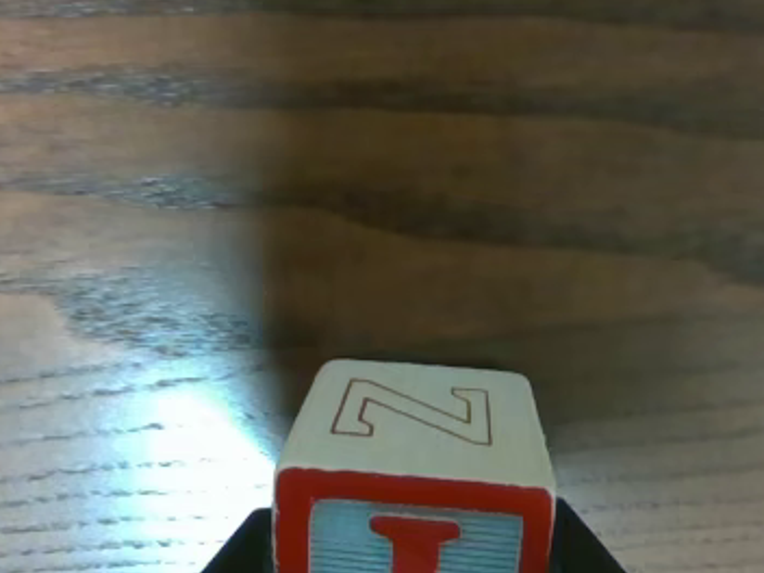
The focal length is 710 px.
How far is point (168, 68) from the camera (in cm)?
9.2
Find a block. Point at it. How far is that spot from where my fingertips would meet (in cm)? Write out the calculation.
Where the fingertips would meet: at (393, 559), depth ~ 9.5 cm
Block: at (413, 517), depth ~ 7.3 cm
Ahead = object depth - fingertip depth = 7.3 - 9.5 = -2.2 cm
Right of the fingertips ~ 0.2 cm
Down from the fingertips ~ -1.2 cm
Straight-line distance = sqrt(ahead**2 + right**2 + down**2) = sqrt((-2.2)**2 + 0.2**2 + (-1.2)**2) = 2.5 cm
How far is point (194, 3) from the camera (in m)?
0.090
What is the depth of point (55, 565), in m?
0.114
